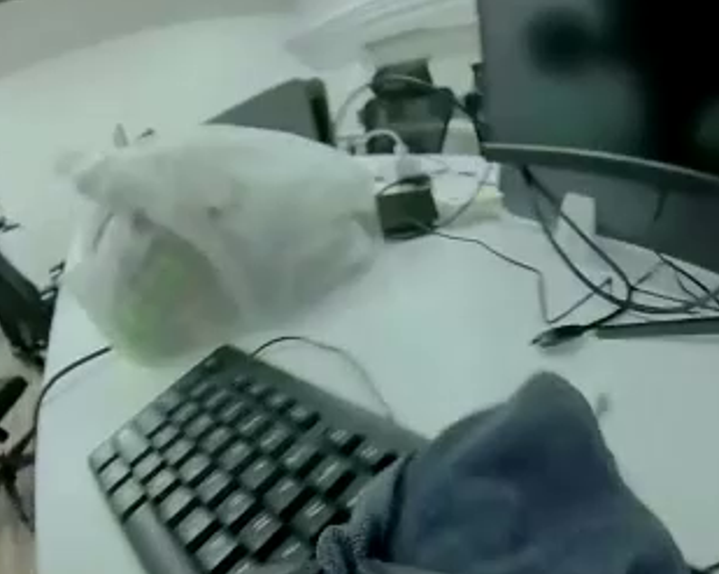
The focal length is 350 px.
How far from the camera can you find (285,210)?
300mm

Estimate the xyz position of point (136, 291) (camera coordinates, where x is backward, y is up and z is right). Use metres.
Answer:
(-0.266, 0.004, -0.184)

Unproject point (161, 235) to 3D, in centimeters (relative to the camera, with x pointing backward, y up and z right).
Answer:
(-26.3, 4.7, -15.5)

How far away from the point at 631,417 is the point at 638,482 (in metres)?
0.045

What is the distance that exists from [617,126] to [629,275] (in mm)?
151

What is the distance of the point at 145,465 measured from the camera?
156 mm

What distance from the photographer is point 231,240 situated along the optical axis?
27.7 centimetres

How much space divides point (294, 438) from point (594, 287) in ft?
0.923

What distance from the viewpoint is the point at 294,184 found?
1.007 feet

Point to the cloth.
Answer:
[534, 498]

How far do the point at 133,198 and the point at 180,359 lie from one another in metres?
0.140

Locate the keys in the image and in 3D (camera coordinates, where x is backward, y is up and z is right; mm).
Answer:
(219, 451), at (-156, -81, -72)

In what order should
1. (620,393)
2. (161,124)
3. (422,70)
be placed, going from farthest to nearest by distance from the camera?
1. (161,124)
2. (422,70)
3. (620,393)

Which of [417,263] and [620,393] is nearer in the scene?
[620,393]

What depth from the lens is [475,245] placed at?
408 mm

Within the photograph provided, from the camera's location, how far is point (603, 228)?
37.4cm

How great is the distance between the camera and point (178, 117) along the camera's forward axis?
359.9cm

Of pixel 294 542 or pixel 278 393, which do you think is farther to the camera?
pixel 278 393

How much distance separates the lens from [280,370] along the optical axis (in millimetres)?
211
